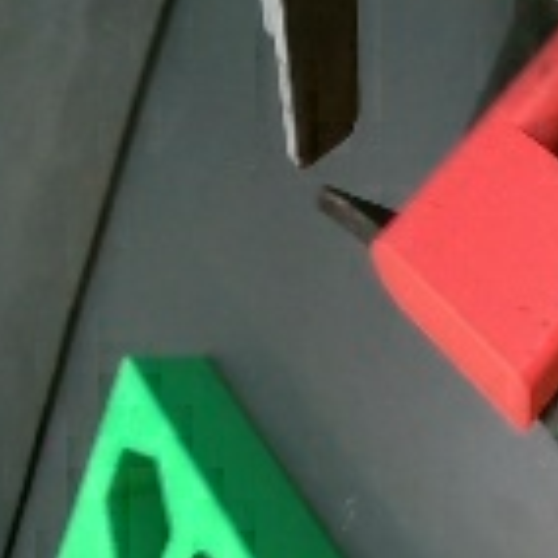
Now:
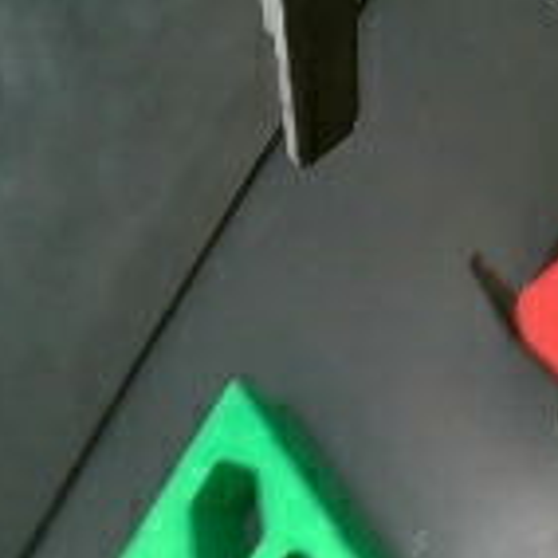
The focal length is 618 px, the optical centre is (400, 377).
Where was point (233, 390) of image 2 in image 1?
[128, 369]
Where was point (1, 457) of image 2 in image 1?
out of view
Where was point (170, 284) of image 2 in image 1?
[83, 230]
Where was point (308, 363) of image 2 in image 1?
[224, 304]
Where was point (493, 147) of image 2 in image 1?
out of view
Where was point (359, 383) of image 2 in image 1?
[275, 323]
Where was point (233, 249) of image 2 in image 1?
[140, 174]
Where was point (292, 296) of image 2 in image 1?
[201, 224]
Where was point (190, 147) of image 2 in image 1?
[64, 67]
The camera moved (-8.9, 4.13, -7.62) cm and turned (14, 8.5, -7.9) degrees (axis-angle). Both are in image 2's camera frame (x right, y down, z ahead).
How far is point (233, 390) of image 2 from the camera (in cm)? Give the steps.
Same point in image 1: (128, 369)
Lens distortion: small
With the camera's turn undone = (128, 369) rotated by (-14, -8.5, 7.9) degrees = (-4, 479)
Parallax in x = -4 - 233 = -237 px
Pixels from centre = -4 - 400 = -404 px
Depth = (focal length × move right - pixels from centre × move ahead) / parallax = (618 × (-8.9) - (-404) × (-7.62)) / (-237) = (-5500.2 - 3078.48) / (-237) = -8578.68 / (-237) = 36.2 cm
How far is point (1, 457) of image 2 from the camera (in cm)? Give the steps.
Same point in image 1: out of view, so can't triangulate
Depth by eye ≈ 43.9 cm
